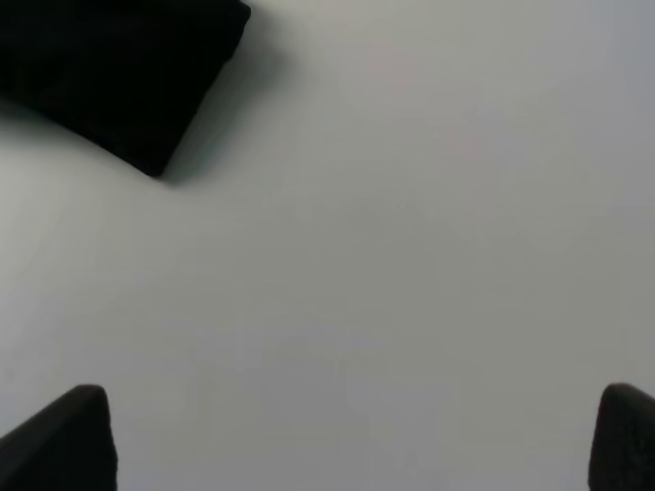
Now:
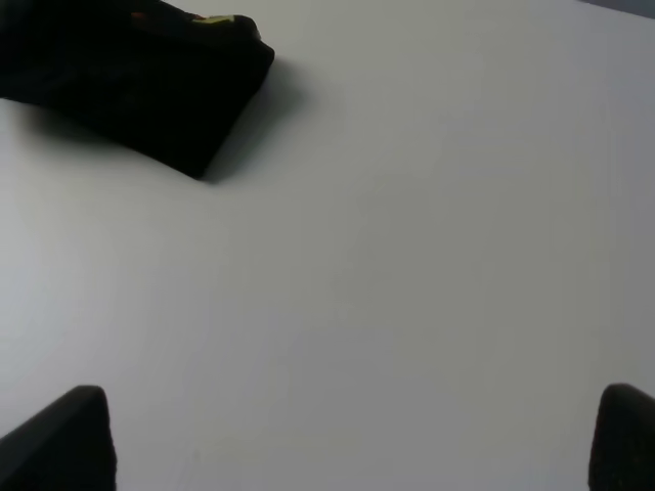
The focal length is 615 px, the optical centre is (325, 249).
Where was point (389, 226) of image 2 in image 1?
[385, 255]
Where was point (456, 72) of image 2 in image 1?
[477, 36]
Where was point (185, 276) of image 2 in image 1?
[148, 313]
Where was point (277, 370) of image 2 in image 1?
[254, 437]
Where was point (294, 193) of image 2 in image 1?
[275, 205]
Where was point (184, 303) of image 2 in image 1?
[147, 348]
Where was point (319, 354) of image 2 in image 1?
[301, 418]
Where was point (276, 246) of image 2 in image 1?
[254, 276]
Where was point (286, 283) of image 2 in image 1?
[264, 327]
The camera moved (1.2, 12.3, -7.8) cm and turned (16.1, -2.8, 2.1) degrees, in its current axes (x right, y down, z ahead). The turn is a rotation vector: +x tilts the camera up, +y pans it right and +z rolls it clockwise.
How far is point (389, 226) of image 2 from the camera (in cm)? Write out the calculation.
Match in image 1: (385, 255)
Lens distortion: small
Without the rotation = (385, 255) rotated by (-16.1, 2.8, -2.1) degrees = (422, 431)
Disparity in y = 431 - 226 = 205 px
Pixels from centre = 431 - 249 = 182 px
Depth = (focal length * move down - pixels from centre * move ahead) / disparity = (615 * 12.3 - 182 * (-7.8)) / 205 = (7564.5 - (-1419.6)) / 205 = 8984.1 / 205 = 43.8 cm
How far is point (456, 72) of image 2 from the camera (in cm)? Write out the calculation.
Match in image 1: (477, 36)
Lens distortion: small
Without the rotation = (477, 36) rotated by (-16.1, 2.8, -2.1) degrees = (496, 210)
Disparity in y = 210 - 72 = 138 px
Pixels from centre = 210 - 249 = -39 px
Depth = (focal length * move down - pixels from centre * move ahead) / disparity = (615 * 12.3 - (-39) * (-7.8)) / 138 = (7564.5 - 304.2) / 138 = 7260.3 / 138 = 52.6 cm
